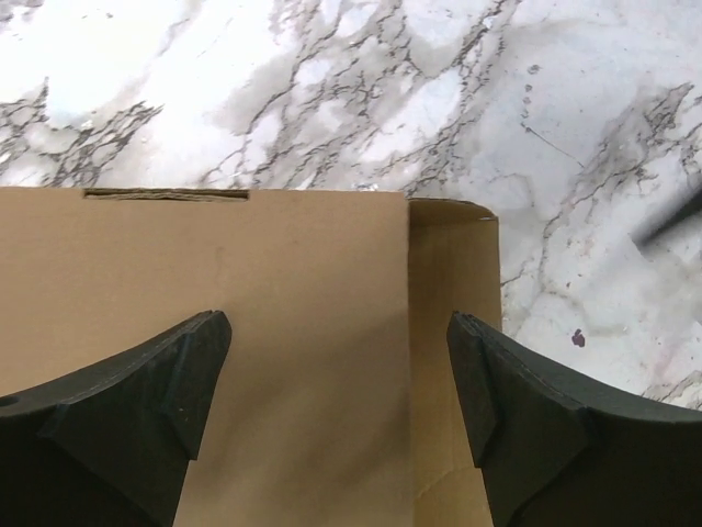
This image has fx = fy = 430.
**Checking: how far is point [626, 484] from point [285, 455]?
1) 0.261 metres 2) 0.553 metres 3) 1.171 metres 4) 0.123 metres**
4

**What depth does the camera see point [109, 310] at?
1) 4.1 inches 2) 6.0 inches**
2

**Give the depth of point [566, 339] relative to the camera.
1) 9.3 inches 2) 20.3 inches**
1

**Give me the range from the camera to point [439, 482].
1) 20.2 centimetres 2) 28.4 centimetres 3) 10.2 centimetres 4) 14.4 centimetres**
1

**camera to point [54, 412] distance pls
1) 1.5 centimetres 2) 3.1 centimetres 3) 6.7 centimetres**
3

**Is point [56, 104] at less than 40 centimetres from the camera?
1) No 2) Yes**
2

